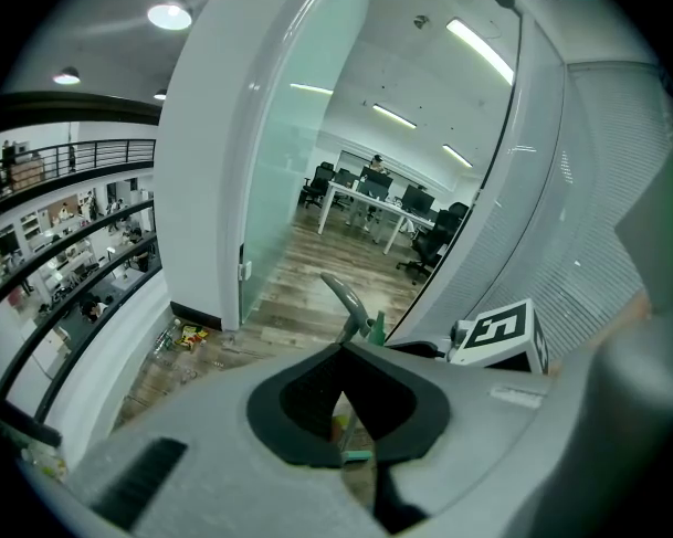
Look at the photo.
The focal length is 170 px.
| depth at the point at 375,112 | 342 centimeters |
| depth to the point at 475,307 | 89 centimeters |
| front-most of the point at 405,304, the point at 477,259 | the point at 477,259 |
